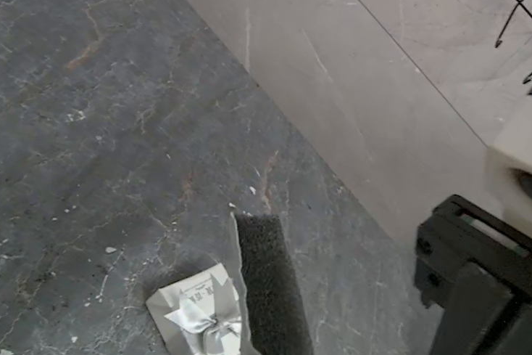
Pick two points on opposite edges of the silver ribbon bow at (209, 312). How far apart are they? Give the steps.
True size: about 4.7 cm
Edges: (187, 290), (228, 331)
Apparent size = sqrt((228 - 187)^2 + (331 - 290)^2) = 58 px
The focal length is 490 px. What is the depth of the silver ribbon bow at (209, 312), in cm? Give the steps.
Depth = focal length * true size / apparent size = 490 * 4.7 / 58 = 39.7 cm
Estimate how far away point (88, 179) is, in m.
0.438
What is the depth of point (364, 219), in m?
0.719
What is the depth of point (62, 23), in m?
0.539
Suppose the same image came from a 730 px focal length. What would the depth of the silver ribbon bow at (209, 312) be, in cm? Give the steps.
Depth = focal length * true size / apparent size = 730 * 4.7 / 58 = 59.2 cm
